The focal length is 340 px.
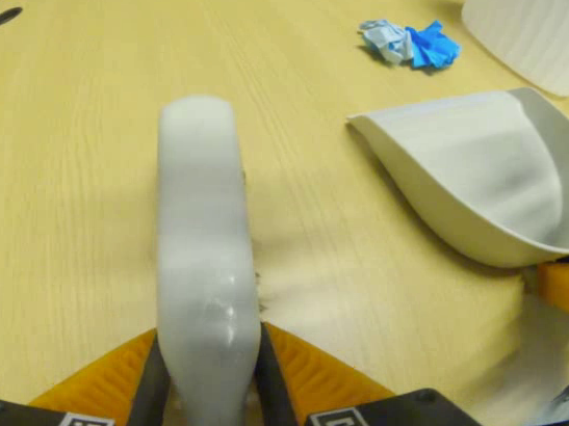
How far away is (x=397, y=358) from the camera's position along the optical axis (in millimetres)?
149

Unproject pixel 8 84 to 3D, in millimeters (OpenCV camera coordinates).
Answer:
(-233, -124, 189)

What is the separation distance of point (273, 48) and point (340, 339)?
0.246 metres

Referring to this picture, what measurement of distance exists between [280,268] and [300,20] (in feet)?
0.878

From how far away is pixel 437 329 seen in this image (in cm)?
15.9

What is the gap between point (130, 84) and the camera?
205 millimetres

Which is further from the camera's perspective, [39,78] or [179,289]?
[39,78]

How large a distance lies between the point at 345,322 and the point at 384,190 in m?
0.089

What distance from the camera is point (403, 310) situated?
162mm

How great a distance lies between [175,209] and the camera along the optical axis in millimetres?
112

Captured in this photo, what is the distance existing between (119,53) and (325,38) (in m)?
0.186

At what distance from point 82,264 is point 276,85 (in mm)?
186

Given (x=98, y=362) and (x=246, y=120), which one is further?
(x=246, y=120)

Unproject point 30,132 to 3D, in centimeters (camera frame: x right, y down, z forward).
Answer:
(-17.5, -6.2, 17.3)

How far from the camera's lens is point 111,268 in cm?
14.7

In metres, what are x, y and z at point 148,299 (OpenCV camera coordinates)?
(-0.063, 0.049, 0.144)

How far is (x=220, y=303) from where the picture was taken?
0.335 feet

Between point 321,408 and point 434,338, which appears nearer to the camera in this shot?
point 321,408

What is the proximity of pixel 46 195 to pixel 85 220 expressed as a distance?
1.40 inches

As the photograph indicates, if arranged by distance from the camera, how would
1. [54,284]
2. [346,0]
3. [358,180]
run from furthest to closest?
1. [346,0]
2. [358,180]
3. [54,284]

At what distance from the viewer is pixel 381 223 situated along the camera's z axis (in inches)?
7.21

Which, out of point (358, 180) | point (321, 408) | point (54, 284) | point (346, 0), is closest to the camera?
point (321, 408)

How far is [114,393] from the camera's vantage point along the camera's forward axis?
76 mm
